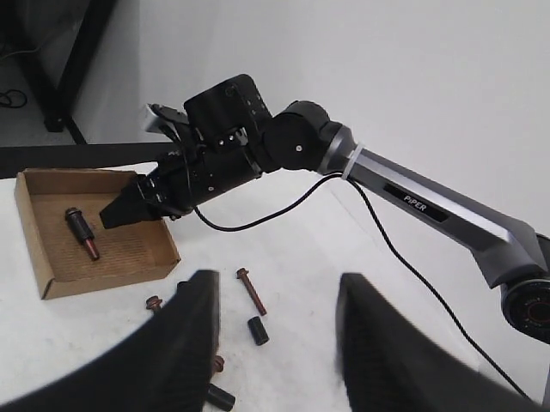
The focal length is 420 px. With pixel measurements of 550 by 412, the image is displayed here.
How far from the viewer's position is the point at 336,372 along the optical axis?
604 mm

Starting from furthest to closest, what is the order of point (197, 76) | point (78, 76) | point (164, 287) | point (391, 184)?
point (78, 76) → point (197, 76) → point (164, 287) → point (391, 184)

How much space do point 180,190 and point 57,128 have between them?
151.6 centimetres

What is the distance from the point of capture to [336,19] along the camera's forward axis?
0.87 m

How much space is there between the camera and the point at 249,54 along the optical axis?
3.436 ft

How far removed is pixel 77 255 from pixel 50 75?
150.9 cm

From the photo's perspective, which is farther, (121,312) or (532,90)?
(532,90)

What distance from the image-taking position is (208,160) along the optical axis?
1.490 feet

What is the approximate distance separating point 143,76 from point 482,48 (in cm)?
102.4

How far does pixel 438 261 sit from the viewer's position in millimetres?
815

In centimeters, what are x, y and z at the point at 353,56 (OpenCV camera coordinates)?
(15.7, -26.6, 86.2)

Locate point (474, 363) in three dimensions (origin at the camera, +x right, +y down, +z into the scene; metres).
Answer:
(0.369, 0.327, 0.796)

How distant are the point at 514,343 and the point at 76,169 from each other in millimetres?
761

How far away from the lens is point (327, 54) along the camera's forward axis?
35.47 inches

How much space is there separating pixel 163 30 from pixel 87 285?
3.207ft

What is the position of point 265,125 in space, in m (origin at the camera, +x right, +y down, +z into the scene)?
(-0.010, -0.064, 0.435)

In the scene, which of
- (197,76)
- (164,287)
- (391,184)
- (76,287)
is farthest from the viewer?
(197,76)

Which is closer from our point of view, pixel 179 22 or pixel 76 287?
pixel 76 287

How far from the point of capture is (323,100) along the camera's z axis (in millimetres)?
932

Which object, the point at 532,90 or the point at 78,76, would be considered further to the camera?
the point at 78,76

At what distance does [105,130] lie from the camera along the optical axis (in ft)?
5.26

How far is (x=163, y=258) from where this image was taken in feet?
1.81

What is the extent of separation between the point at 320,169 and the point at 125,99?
1.21 metres
